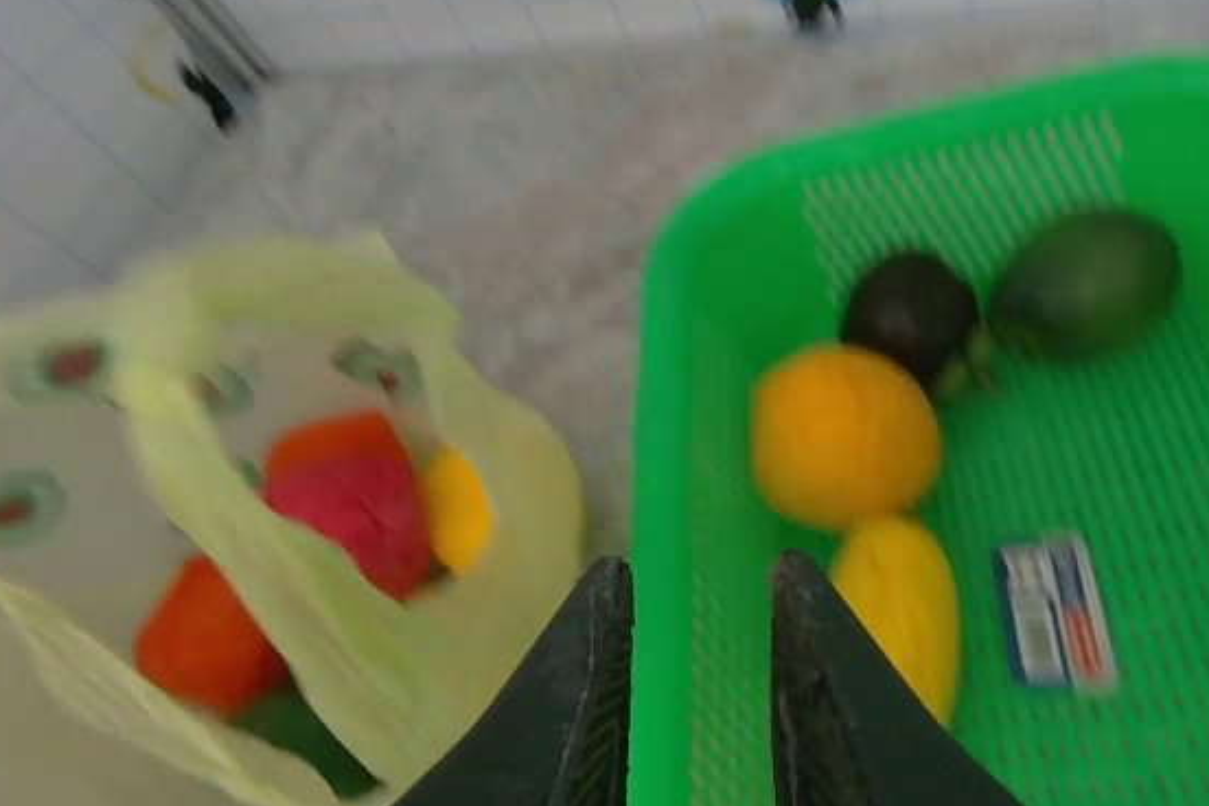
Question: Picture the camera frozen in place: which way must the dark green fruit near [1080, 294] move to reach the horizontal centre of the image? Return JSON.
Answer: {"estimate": "left"}

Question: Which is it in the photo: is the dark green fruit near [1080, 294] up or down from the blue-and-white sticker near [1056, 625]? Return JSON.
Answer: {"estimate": "up"}

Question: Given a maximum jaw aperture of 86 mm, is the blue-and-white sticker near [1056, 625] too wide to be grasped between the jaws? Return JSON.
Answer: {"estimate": false}

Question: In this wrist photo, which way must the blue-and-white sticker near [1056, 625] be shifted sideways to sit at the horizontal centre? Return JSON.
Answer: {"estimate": "left"}

